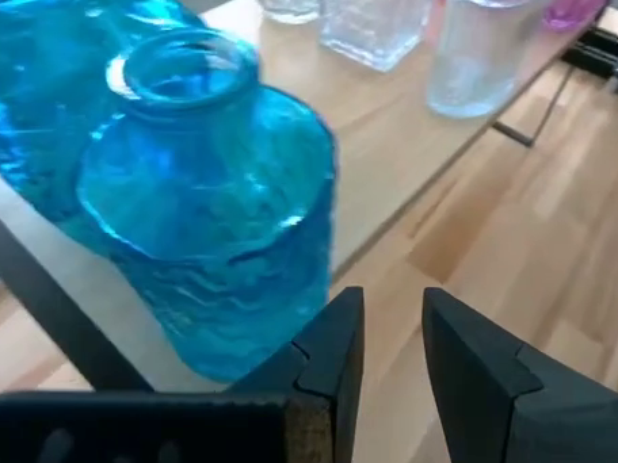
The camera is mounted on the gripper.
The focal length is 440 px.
Query: Is pixel x=549, y=64 nearer to the point the photo was taken from than pixel x=588, y=46?
Result: yes
Query: What's the camera depth reading for pixel x=357, y=214?
Result: By my estimate, pixel x=357, y=214 is 7.8 in from the camera.
Query: how far is pixel x=582, y=275 from pixel x=572, y=255 in real life
Result: The direct distance between pixel x=572, y=255 and pixel x=582, y=275 works out to 0.8 in.
Query: From this vantage point, how far off is pixel x=572, y=255?
Result: Along the camera's viewing axis, pixel x=572, y=255 is 13.9 in out.
